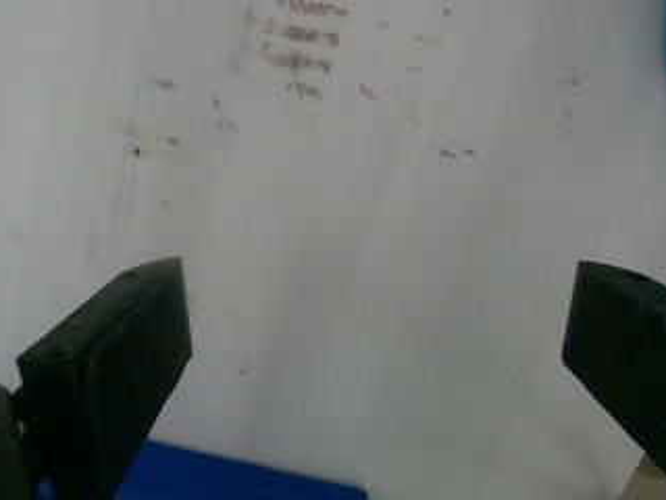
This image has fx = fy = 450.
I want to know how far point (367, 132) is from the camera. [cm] 19.8 centimetres
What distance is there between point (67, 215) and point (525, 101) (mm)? 211 millimetres
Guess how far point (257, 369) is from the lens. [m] 0.226 metres
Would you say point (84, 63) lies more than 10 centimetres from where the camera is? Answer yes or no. yes
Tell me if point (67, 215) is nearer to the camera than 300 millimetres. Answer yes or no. yes
